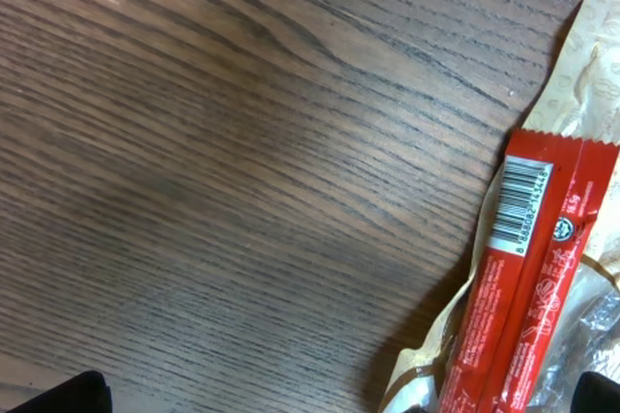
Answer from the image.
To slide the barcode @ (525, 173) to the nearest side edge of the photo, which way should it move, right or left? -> right
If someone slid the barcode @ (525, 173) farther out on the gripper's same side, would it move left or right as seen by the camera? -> right
